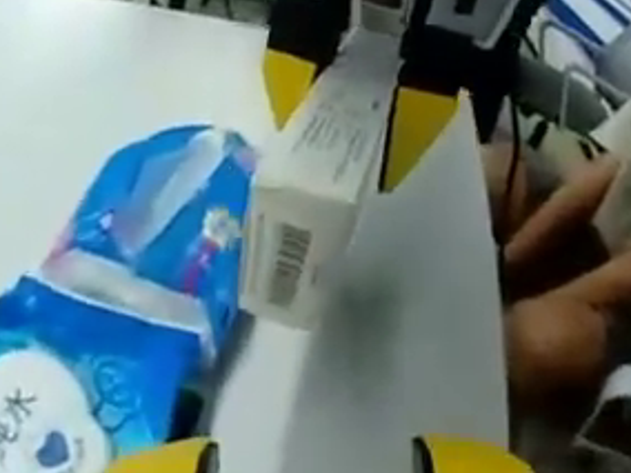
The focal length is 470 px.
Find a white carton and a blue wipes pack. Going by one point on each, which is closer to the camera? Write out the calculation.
White carton: at (316, 172), depth ≈ 12.2 cm
Blue wipes pack: at (69, 369), depth ≈ 17.3 cm
Comparison: 12.2 < 17.3
Closer to the camera: white carton
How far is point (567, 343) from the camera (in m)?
0.515
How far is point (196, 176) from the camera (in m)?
0.231
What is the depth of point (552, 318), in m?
0.535
